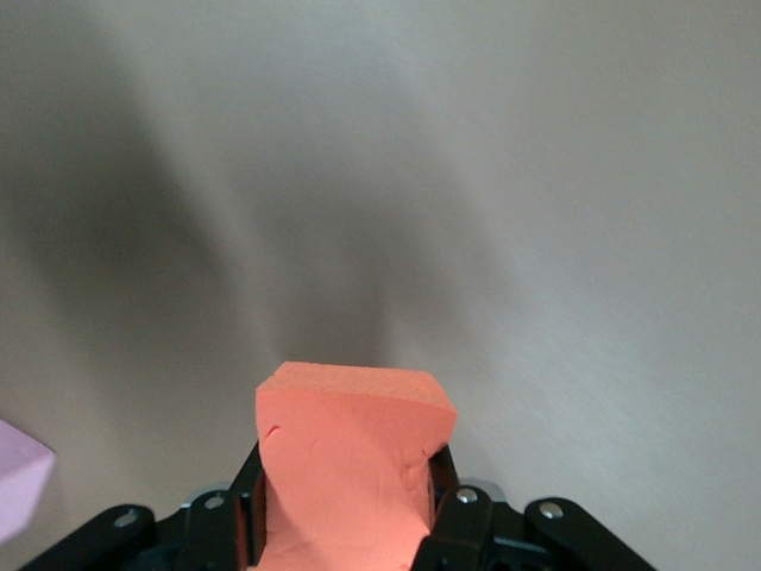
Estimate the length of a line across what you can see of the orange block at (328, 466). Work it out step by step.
True size ~ 4.7 cm
Endpoints: (264, 466), (427, 466)
Size in pixels = 427 - 264 = 163 px
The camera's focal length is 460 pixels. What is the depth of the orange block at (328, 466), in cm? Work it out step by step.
Distance from the camera = focal length * true size / size in pixels = 460 * 4.7 / 163 = 13.3 cm
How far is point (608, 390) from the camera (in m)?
0.256
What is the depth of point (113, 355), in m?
0.306
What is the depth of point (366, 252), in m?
0.276
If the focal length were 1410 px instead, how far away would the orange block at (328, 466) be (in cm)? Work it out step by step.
Distance from the camera = focal length * true size / size in pixels = 1410 * 4.7 / 163 = 40.7 cm
